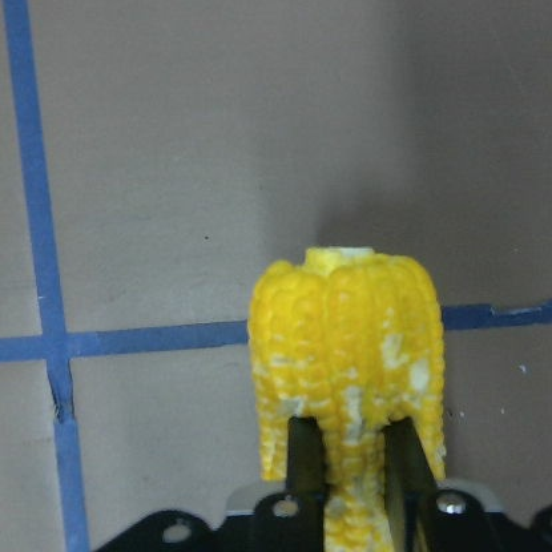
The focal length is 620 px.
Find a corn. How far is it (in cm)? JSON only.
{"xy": [343, 325], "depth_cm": 15.0}
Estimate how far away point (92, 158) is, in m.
0.25
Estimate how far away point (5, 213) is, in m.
0.26
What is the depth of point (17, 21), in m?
0.25
